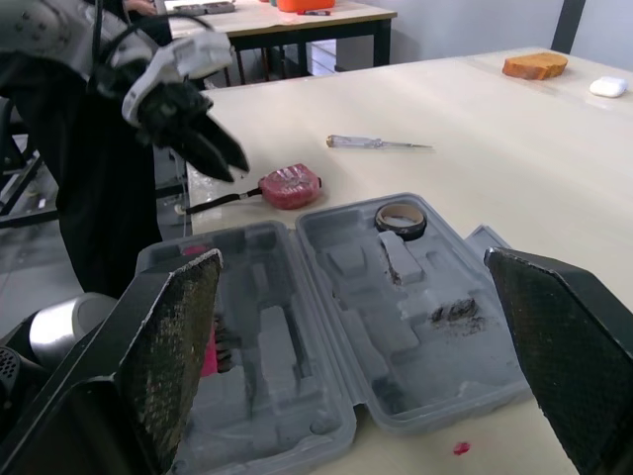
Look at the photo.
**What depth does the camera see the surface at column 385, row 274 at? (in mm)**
290 mm

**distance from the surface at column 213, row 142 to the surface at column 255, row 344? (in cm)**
20.6 cm

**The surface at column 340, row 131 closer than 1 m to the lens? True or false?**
True

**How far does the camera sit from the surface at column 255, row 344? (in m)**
0.253 m

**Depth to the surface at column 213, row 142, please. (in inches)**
14.6 in

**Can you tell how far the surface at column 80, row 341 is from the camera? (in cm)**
6.1 cm

